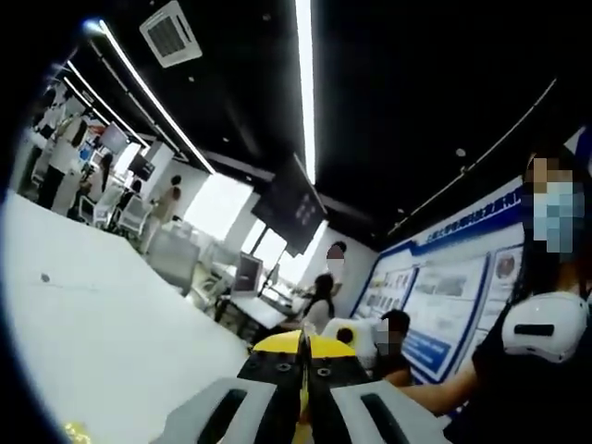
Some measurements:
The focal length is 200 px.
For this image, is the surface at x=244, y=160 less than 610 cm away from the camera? Yes
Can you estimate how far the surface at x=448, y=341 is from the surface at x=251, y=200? 520.9 cm
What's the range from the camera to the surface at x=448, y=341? 107.3 cm
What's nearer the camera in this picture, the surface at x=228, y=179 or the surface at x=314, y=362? The surface at x=314, y=362
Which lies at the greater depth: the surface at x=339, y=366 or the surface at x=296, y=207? The surface at x=296, y=207
